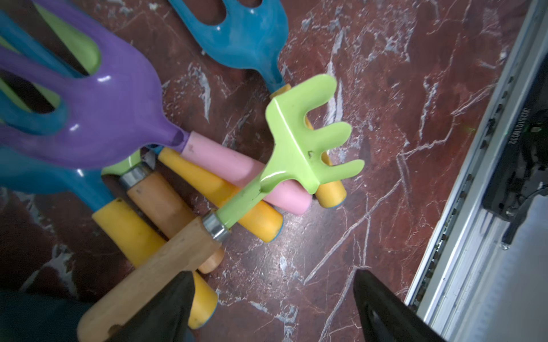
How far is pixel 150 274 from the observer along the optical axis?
0.347 feet

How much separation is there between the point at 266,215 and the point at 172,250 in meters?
0.066

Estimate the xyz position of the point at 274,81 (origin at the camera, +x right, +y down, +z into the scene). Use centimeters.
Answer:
(0.1, -6.3, 14.4)

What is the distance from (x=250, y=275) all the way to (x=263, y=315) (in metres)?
0.043

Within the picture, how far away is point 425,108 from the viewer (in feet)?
0.668

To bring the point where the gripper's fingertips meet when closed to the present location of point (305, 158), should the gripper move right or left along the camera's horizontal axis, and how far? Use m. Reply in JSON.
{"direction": "right", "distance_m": 0.020}

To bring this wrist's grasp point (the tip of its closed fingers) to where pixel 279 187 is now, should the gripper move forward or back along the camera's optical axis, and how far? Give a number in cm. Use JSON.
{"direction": "forward", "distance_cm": 5.0}

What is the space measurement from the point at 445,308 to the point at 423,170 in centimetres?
18.5

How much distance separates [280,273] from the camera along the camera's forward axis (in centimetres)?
18.4

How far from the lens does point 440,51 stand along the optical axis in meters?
0.199

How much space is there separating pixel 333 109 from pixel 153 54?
0.487 ft

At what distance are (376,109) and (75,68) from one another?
0.239m

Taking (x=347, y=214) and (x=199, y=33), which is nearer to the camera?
(x=199, y=33)

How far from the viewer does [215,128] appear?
0.502 ft

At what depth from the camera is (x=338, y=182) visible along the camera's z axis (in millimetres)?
162

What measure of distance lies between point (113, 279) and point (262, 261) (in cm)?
11.7

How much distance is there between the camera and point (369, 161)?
0.637ft

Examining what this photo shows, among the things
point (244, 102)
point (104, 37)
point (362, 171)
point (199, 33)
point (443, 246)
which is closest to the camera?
point (104, 37)

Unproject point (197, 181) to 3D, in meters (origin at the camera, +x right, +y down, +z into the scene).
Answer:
(-0.054, 0.007, 0.135)

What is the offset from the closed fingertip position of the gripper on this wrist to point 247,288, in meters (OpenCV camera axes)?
(-0.024, 0.052, 0.082)

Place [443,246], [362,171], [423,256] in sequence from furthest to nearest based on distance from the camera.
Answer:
[443,246] → [423,256] → [362,171]

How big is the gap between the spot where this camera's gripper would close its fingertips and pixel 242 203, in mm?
45

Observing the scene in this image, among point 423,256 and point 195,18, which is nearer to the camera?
point 195,18

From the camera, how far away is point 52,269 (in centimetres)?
13.6

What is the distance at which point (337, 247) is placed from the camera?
0.197 metres

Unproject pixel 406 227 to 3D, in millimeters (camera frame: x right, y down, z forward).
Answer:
(151, 61, 218)

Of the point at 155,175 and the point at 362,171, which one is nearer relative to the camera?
the point at 155,175
